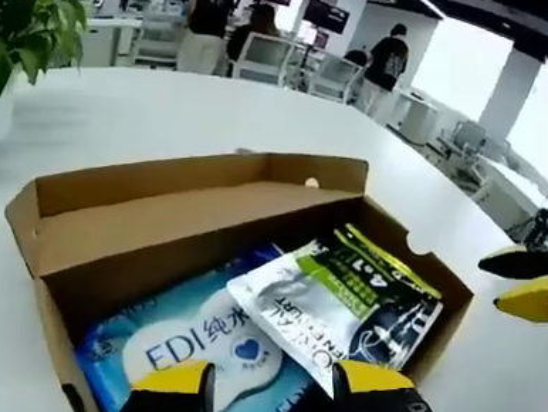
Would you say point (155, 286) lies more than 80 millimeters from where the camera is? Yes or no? Yes.
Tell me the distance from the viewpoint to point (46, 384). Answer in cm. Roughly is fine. 13 centimeters.
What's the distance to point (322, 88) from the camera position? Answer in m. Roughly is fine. 3.19 meters.
